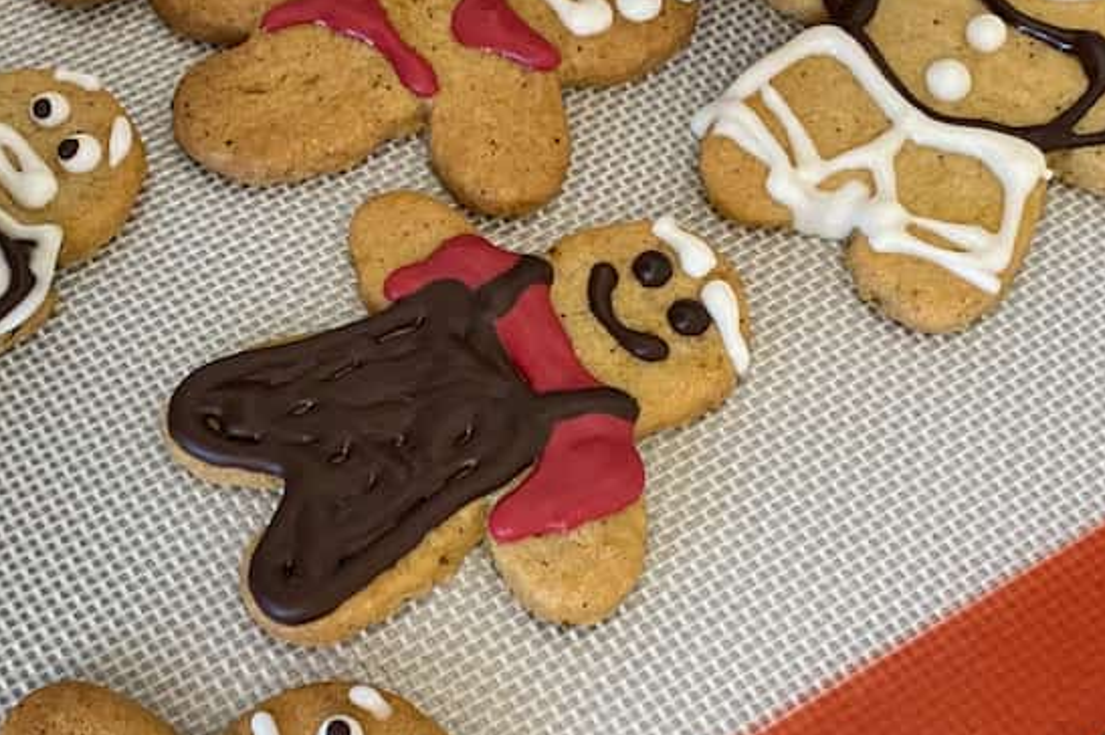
Q: Camera-to-gingerbread cookie with red icing at <469, 416> range? A rough figure will do. Use a full sentence.
A: The gingerbread cookie with red icing at <469, 416> has a depth from the camera of 37 cm.
Q: Would a 10 cm slot accommodate the gingerbread cookie with red icing at <469, 416> widthwise?
A: yes
